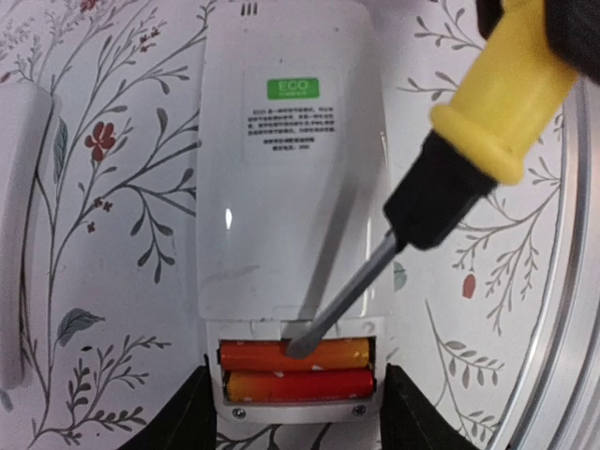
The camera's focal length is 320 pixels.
[request] Looking at the image, is the screwdriver situated on the gripper's left or right?
[reply] Should be right.
[request] In the end effector frame, what up/down move lines me up with the screwdriver? Use centimetres.
[reply] Move 8.9 centimetres up.
[request] In this picture, how far from the camera is the screwdriver? Use centimetres.
[reply] The screwdriver sits about 3.6 centimetres away.
